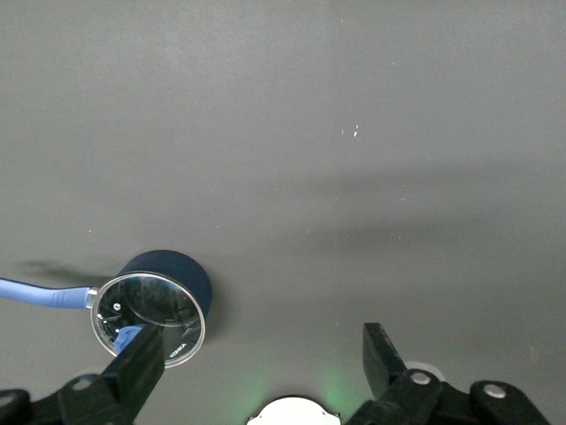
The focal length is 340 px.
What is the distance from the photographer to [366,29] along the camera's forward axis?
1.468ft

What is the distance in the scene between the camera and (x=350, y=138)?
49.6 centimetres

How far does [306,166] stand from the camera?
512 millimetres

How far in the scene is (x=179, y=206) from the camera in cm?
53.6

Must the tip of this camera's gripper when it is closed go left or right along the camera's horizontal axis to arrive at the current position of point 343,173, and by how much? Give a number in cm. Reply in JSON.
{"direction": "right", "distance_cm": 9.7}

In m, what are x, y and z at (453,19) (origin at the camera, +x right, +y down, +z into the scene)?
(0.218, -0.256, 0.441)

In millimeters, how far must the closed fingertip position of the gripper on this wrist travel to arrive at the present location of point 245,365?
527

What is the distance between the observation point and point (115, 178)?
20.55 inches

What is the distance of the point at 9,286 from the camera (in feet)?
1.66

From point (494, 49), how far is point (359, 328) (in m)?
0.47

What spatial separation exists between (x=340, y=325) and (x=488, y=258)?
0.27m

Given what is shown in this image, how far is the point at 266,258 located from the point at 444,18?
1.383 feet

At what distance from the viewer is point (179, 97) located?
480 millimetres

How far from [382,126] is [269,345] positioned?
1.391 ft

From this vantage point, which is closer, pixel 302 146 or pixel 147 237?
pixel 302 146

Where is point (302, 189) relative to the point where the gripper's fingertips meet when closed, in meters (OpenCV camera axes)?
(0.035, -0.104, 0.359)

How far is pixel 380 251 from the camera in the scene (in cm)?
55.7

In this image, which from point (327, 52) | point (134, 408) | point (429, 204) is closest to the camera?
point (134, 408)

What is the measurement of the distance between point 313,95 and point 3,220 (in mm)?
529

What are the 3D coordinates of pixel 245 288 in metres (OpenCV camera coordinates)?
(-0.069, 0.122, 0.583)

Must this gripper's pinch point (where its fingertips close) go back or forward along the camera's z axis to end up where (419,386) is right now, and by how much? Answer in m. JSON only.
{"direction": "back", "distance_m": 0.063}

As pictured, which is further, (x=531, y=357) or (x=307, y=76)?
(x=531, y=357)

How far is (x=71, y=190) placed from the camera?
1.738 feet

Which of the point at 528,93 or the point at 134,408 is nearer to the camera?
the point at 134,408

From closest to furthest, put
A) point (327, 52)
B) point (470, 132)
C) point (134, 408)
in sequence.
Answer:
point (134, 408), point (327, 52), point (470, 132)

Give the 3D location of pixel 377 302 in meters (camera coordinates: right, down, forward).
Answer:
(0.157, 0.148, 0.589)

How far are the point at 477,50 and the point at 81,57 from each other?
1.755 feet
